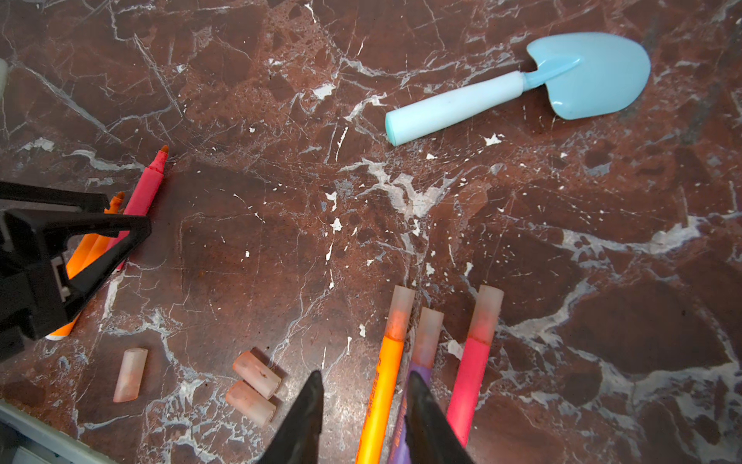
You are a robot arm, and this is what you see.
Suppose the light-blue toy shovel is slid to the right in the camera's view while the gripper stays still. Relative to the gripper, is the light-blue toy shovel moving toward it or away from it?

Away from it

A scan reads the image's pixels row by row starting from the bottom. Which does it reach first, the light-blue toy shovel or the purple pen @ (431, 318)?

The purple pen

In a mirrored, selfie-style preview of this shot, which way from the light-blue toy shovel is the orange pen @ (392, 345): left or right?

Right

